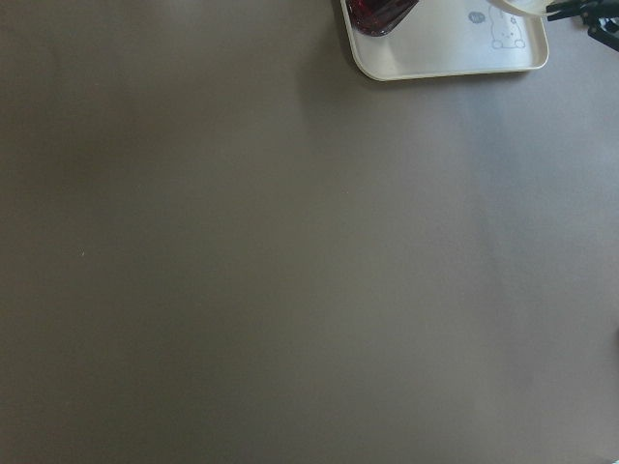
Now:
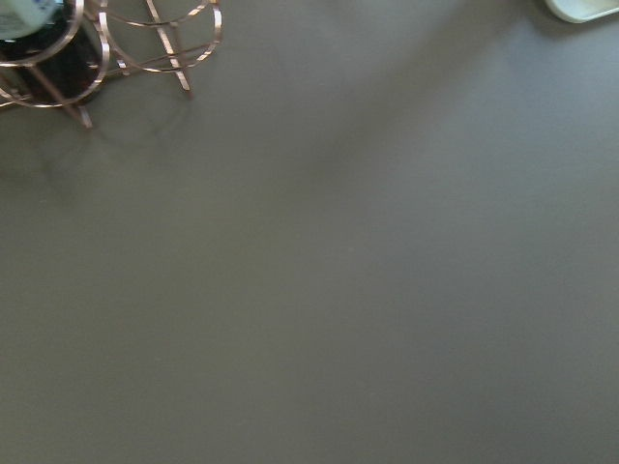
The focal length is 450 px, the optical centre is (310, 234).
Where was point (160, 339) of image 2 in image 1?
out of view
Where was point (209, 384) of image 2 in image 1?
out of view
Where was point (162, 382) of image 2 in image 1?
out of view
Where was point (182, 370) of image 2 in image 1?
out of view
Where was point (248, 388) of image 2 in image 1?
out of view
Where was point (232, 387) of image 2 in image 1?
out of view
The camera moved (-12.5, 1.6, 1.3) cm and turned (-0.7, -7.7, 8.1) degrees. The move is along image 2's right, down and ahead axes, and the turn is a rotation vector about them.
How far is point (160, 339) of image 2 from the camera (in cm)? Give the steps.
Same point in image 1: out of view, so can't triangulate
Depth by eye ≈ 29.4 cm
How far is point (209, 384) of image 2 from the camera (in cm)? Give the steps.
Same point in image 1: out of view, so can't triangulate
Depth by eye ≈ 29.4 cm
